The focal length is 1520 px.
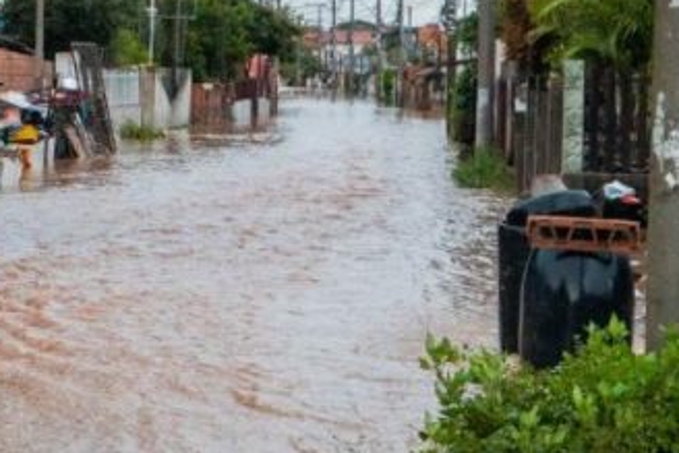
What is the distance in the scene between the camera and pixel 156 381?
9.77 m

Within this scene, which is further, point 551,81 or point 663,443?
point 551,81

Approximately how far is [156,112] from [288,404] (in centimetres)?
3724

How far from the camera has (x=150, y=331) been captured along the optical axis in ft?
37.9

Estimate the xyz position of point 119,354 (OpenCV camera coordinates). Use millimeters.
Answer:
(-1536, 891, 10654)

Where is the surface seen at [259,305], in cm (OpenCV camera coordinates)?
(-67, 66, 1284)

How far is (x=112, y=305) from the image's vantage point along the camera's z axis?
501 inches

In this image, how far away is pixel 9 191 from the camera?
939 inches

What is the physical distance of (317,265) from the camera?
15452 mm

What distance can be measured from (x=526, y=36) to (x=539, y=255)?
53.2 ft

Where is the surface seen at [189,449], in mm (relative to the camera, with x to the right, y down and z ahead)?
(-790, 1171, 8082)

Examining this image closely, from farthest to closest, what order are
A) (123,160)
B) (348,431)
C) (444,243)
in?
(123,160)
(444,243)
(348,431)

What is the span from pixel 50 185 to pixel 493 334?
49.3 feet

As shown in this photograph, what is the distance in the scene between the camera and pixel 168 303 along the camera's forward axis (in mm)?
12848

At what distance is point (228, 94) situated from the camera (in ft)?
203

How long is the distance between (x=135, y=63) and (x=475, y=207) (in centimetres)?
3180

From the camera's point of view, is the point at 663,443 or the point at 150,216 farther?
the point at 150,216

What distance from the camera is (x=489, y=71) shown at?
97.8 ft

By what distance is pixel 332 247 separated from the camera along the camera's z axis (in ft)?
56.0

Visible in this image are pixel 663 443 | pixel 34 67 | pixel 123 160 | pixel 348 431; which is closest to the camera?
pixel 663 443

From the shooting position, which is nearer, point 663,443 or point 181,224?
point 663,443

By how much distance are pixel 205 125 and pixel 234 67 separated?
19580mm

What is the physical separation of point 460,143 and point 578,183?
70.2 feet
